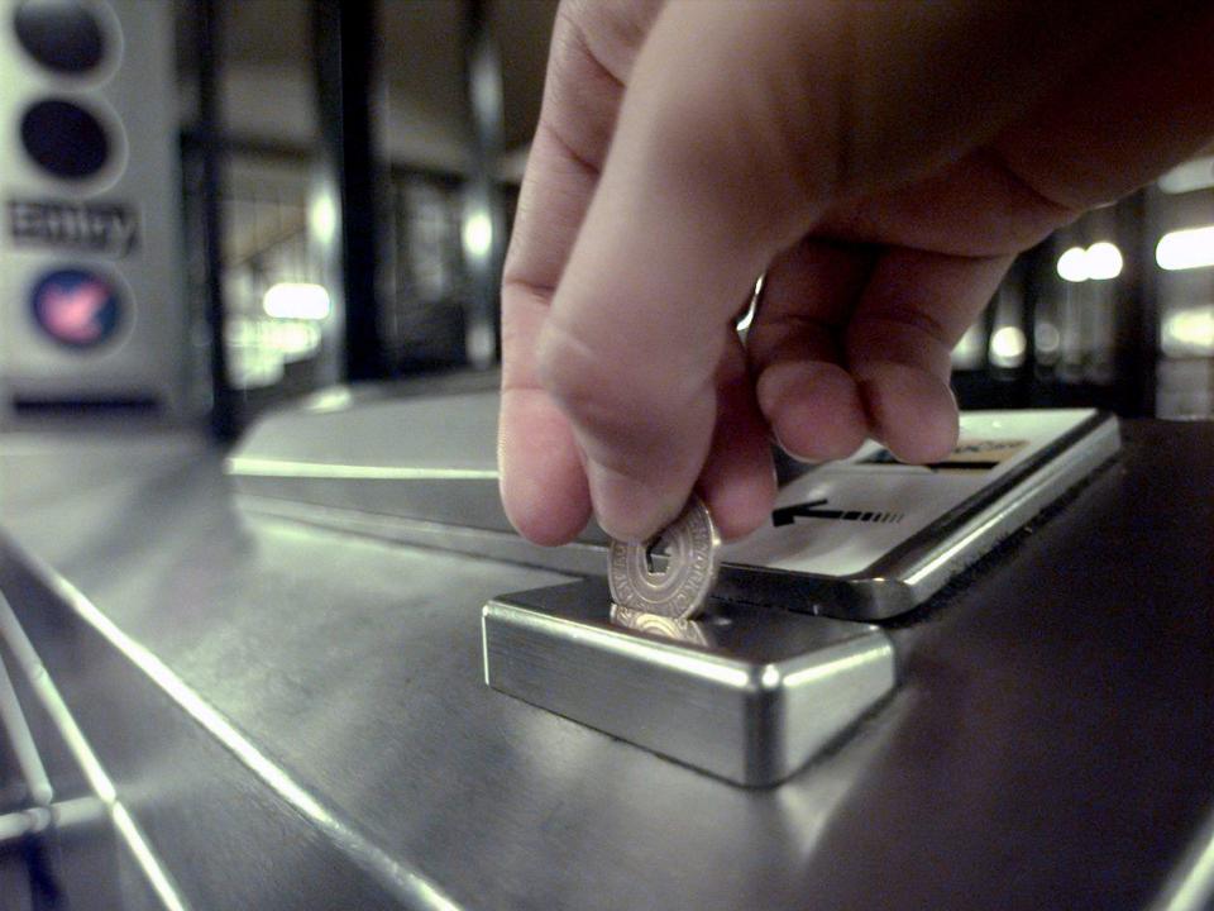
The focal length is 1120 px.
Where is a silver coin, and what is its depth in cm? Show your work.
Position in the image: (678, 570)
Opposite edges: (617, 604), (716, 532)
Size in the image = sqrt((716 - 617)**2 + (604 - 532)**2) = 122 px
Real size ~ 2.2 cm
Depth = focal length * real size / size in the image = 1120 * 2.2 / 122 = 20.2 cm
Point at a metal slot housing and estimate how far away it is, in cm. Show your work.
Position in the image: (691, 678)
Opposite edges: (486, 648), (876, 701)
Size in the image = sqrt((876 - 486)**2 + (701 - 648)**2) = 394 px
Real size ~ 6.3 cm
Depth = focal length * real size / size in the image = 1120 * 6.3 / 394 = 17.9 cm
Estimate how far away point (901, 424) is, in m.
0.195
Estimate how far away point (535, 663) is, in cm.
20.2
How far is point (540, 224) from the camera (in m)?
0.208
